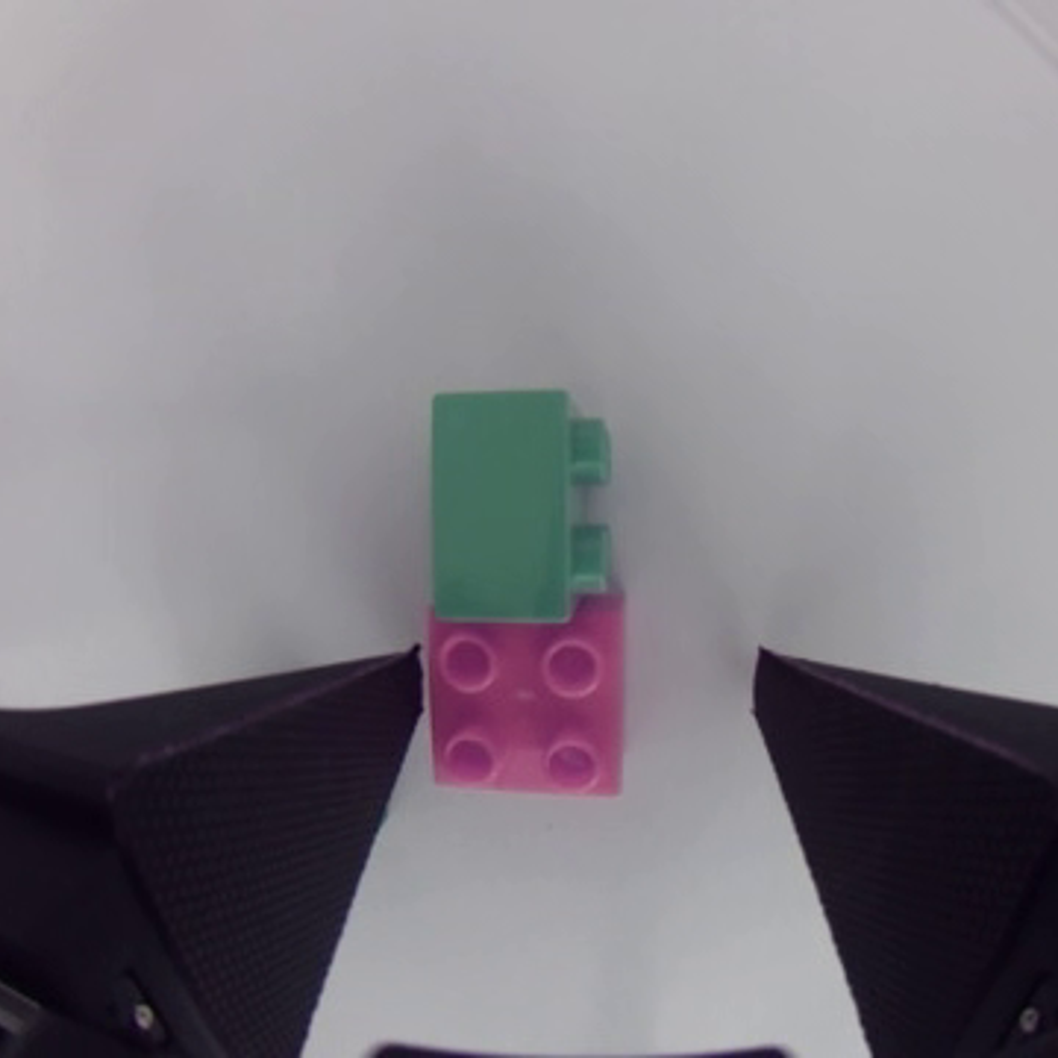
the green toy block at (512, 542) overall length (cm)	3.1
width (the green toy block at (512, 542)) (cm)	2.0
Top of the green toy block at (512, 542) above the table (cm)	3.1
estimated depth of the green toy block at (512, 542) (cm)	9.0
